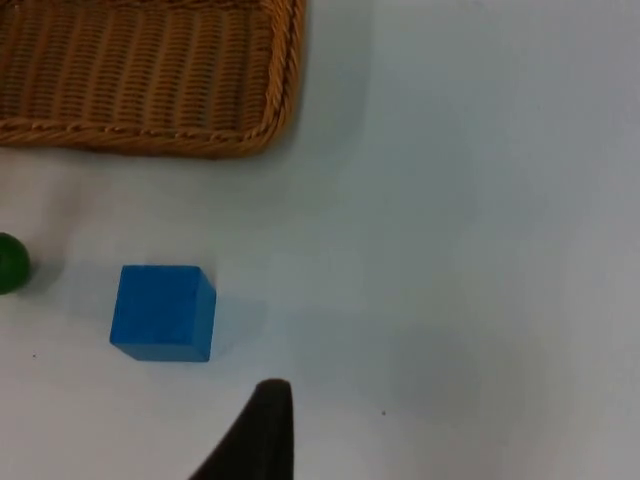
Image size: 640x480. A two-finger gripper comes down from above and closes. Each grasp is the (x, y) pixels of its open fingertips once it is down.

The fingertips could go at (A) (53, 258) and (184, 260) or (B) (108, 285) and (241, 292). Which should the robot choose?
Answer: B

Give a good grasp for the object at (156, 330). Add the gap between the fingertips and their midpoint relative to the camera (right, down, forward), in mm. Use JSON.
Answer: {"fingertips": [[155, 385], [176, 257]], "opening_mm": 86, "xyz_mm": [-98, 40, 395]}

